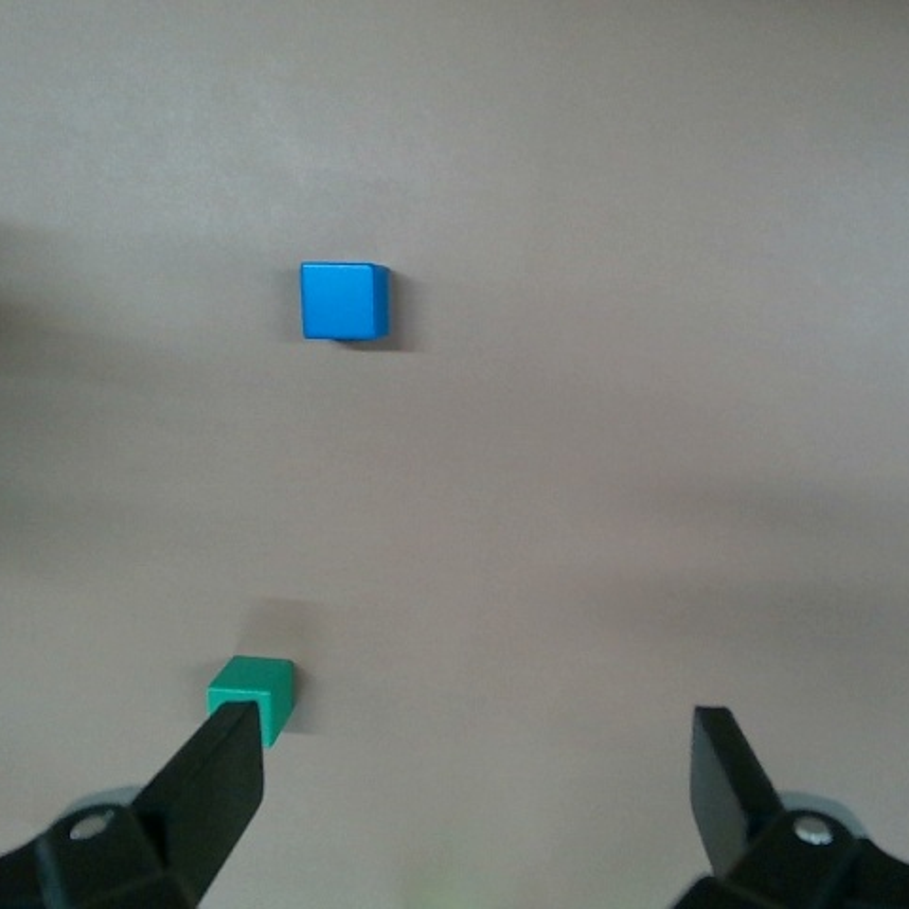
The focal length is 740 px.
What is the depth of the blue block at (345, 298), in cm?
48.3
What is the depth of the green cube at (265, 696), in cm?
57.4
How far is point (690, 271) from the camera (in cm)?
52.5
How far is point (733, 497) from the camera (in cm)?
56.4
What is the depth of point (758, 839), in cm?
10.7
